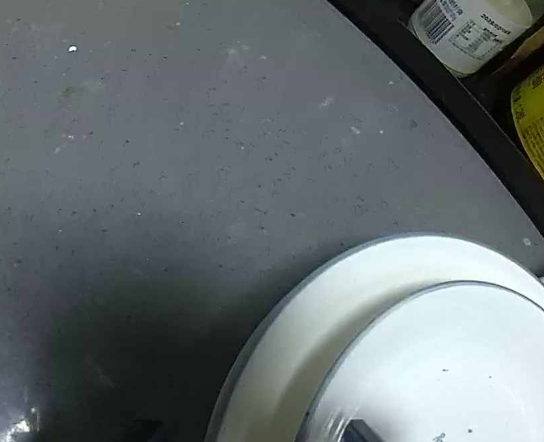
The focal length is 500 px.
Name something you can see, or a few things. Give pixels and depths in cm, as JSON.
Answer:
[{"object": "larger plate", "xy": [284, 348], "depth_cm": 15.5}, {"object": "black rack", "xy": [484, 113], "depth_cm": 27.1}, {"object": "smaller plate", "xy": [477, 373], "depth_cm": 19.3}, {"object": "white-capped jar", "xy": [472, 23], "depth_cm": 25.3}, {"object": "grey bench", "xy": [31, 148], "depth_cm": 20.1}]

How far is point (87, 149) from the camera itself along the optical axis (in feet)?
0.686

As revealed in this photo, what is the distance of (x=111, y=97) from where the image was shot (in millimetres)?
222

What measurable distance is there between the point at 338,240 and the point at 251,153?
0.057 m

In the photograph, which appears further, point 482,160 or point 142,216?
point 482,160

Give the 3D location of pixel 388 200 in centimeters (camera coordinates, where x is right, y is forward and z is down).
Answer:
(5.9, 25.3, -1.2)

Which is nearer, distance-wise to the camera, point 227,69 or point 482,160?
point 227,69

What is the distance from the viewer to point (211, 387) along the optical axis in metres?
0.191

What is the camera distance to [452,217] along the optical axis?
0.265 metres

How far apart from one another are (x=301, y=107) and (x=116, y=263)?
123mm

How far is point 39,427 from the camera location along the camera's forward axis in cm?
16.3

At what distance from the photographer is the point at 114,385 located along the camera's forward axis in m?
0.179

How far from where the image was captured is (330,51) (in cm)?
27.6

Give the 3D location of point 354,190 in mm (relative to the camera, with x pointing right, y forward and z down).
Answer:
(41, 247, -16)

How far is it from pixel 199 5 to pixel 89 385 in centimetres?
20.3

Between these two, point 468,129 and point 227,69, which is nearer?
point 227,69

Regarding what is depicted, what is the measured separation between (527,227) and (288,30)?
0.186m

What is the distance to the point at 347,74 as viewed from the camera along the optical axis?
0.274 meters
